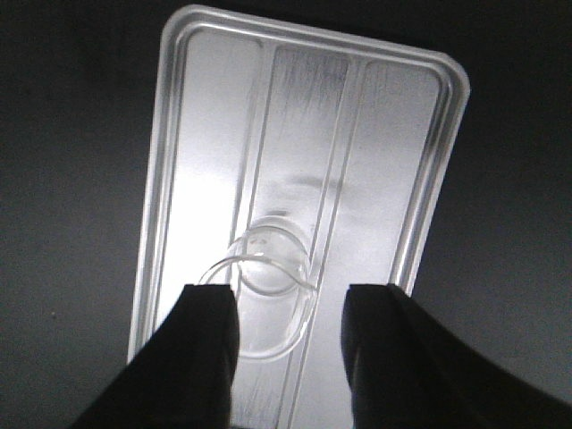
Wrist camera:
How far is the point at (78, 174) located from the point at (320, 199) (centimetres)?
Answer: My estimate is 12.9 cm.
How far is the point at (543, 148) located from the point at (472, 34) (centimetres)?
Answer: My estimate is 6.6 cm.
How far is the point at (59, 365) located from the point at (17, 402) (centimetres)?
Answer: My estimate is 4.4 cm.
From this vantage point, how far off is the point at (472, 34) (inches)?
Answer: Depth: 8.1 in.
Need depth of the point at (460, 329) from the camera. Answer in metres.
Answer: That's 0.243 m.
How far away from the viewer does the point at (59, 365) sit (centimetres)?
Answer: Roughly 26.3 cm from the viewpoint.
